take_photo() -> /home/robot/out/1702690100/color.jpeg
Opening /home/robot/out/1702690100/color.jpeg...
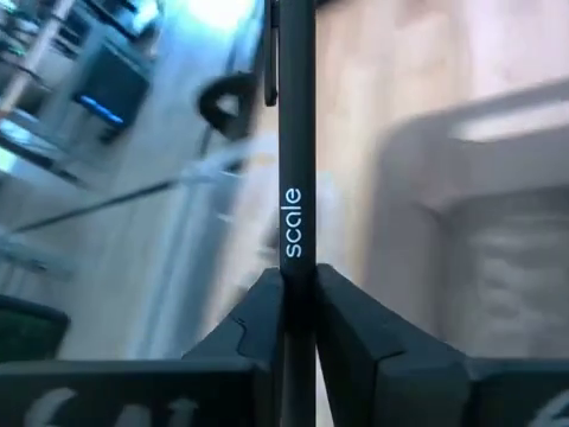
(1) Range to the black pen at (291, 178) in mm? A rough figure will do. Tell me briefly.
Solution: Close to 97 millimetres.
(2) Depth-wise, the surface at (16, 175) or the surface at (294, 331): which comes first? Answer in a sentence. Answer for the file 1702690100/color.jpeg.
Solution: The surface at (294, 331) sits closer.
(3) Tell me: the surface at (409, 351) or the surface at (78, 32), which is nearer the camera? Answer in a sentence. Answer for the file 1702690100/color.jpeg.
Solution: That would be the surface at (409, 351).
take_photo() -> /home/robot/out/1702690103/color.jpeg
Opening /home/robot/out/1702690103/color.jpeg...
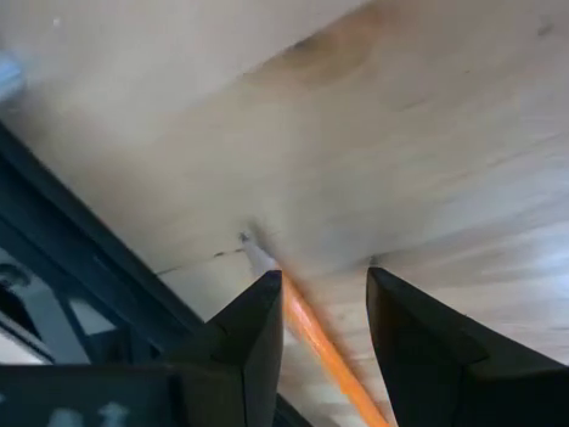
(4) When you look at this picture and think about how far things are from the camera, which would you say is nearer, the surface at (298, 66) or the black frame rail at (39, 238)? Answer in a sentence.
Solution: The surface at (298, 66) sits closer.
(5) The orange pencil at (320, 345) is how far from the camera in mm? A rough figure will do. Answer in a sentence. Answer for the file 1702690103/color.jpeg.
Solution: The depth is 134 millimetres.
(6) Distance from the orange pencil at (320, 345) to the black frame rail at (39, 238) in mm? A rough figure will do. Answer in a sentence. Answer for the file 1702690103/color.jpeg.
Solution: They're about 95 millimetres apart.
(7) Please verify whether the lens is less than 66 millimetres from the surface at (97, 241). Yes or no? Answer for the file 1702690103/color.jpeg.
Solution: no
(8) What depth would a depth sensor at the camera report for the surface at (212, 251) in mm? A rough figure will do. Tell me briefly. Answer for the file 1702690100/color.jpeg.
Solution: Depth: 385 millimetres.
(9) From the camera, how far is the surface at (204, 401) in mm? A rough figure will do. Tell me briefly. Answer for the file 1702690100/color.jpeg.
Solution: Around 35 millimetres.
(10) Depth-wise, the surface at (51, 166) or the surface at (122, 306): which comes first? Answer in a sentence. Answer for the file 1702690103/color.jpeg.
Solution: That's the surface at (51, 166).
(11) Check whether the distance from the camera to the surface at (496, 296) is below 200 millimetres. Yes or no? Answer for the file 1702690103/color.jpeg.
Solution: yes
